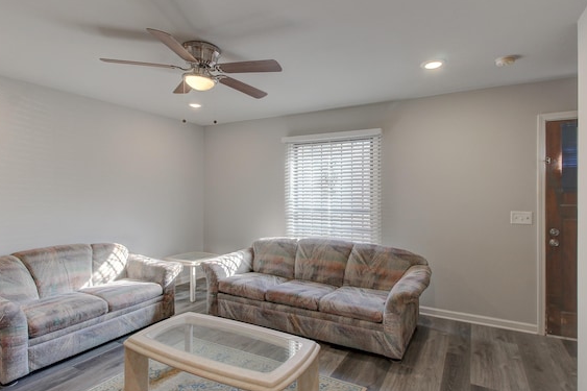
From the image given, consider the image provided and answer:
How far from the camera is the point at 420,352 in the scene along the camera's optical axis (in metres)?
2.76

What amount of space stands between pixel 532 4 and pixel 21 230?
4625mm

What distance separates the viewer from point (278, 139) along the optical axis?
4.59 meters

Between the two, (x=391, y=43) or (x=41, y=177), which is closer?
(x=391, y=43)

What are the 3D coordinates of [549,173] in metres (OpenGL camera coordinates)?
(2.51, 0.21, -3.02)

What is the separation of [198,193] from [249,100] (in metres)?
2.10

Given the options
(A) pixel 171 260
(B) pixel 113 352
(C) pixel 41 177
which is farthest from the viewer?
(A) pixel 171 260

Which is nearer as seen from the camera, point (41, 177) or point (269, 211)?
point (41, 177)

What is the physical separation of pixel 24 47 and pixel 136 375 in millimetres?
2591

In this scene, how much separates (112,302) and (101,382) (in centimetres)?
79

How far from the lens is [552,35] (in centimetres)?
221

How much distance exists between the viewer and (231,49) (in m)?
2.49

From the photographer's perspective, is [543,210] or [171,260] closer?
[543,210]

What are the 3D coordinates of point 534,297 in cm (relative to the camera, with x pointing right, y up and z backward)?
(242, -103, -309)

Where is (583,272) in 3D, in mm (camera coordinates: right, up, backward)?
(1767, -471, -1869)

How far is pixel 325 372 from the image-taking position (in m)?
2.48

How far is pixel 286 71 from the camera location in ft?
9.53

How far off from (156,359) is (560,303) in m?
3.59

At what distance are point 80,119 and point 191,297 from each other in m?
2.53

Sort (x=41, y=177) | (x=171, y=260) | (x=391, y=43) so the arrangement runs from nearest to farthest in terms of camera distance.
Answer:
(x=391, y=43) → (x=41, y=177) → (x=171, y=260)

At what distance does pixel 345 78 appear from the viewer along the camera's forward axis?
3.08 m

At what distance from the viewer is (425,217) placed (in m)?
3.60

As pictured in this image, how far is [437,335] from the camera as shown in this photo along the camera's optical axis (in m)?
3.09
